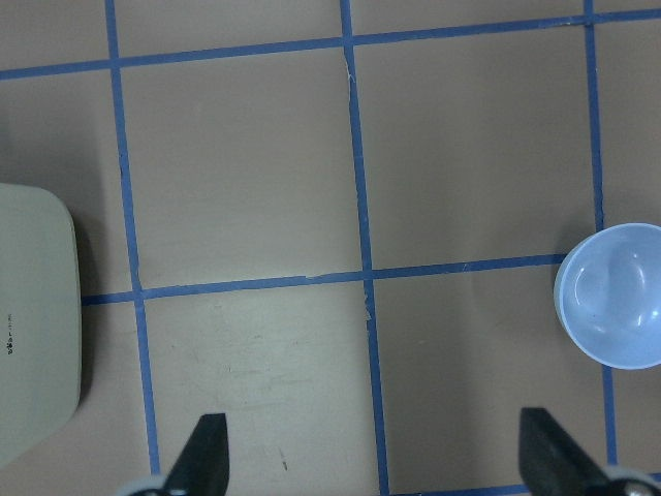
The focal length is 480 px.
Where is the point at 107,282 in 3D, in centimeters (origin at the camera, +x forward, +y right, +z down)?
(49.9, -23.4, 3.4)

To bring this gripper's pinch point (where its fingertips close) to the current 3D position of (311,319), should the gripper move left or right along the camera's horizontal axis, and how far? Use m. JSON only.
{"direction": "left", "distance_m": 0.035}

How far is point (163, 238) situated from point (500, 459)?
420 mm

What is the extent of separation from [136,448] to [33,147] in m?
0.333

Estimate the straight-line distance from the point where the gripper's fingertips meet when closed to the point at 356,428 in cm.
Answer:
36.6

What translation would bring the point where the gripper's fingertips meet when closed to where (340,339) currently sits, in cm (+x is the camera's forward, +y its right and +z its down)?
(33.7, -0.5, 3.6)

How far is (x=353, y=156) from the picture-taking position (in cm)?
48.9

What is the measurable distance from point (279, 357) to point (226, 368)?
0.186 ft

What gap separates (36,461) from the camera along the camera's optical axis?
50.9 cm

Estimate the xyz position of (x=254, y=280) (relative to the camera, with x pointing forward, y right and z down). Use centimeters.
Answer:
(49.5, -8.1, 3.2)

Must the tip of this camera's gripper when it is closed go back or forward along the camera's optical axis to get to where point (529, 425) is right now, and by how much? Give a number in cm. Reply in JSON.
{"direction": "back", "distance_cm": 2.3}

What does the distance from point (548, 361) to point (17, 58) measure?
2.071 feet

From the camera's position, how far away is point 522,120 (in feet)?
1.591

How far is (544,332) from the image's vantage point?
1.626ft

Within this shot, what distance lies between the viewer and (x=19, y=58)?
0.489 meters

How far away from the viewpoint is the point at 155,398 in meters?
0.504

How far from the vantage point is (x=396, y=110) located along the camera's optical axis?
1.596ft

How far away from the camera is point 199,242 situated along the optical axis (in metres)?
0.495

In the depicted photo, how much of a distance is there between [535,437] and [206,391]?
0.426 metres

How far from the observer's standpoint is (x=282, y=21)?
48.4 centimetres

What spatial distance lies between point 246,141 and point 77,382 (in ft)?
0.979

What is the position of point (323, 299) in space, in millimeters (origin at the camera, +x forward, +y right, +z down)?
(496, -10, 51)
